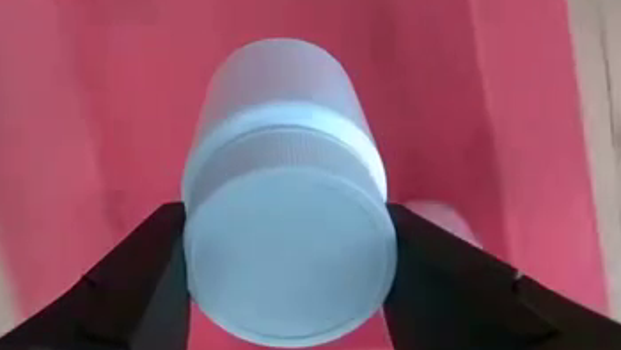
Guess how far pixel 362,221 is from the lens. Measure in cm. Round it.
Roughly 9cm.
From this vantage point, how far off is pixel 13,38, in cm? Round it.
Roughly 23cm from the viewpoint.
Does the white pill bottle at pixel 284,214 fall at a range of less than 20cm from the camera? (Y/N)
Y
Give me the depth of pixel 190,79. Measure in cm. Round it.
Close to 24cm.
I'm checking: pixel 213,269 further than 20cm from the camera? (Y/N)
N
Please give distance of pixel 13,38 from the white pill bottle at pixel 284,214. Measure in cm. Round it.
About 20cm, straight-line.
